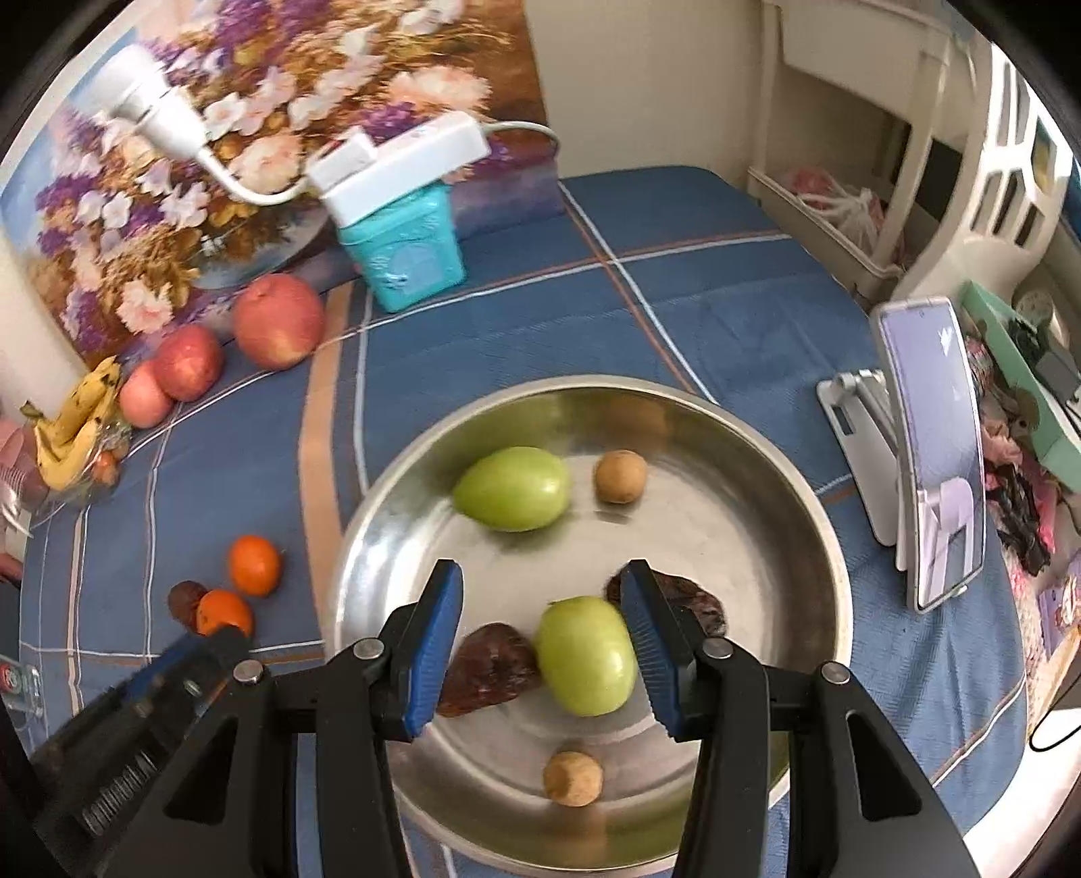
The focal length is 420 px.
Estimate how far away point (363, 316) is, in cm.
29.4
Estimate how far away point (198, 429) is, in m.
0.268
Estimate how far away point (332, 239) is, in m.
0.290
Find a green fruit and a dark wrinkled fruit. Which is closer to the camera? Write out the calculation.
Green fruit: at (515, 489), depth ≈ 18.2 cm
Dark wrinkled fruit: at (493, 666), depth ≈ 14.7 cm
Comparison: 14.7 < 18.2
Closer: dark wrinkled fruit
